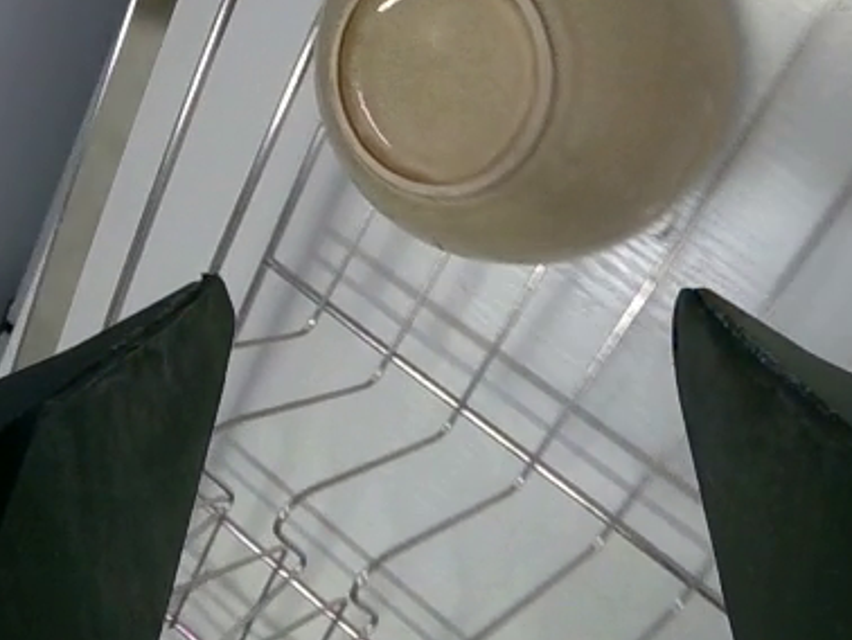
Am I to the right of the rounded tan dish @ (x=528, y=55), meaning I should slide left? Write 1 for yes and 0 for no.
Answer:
0
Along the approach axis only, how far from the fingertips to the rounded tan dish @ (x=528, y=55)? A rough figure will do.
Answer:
7 centimetres
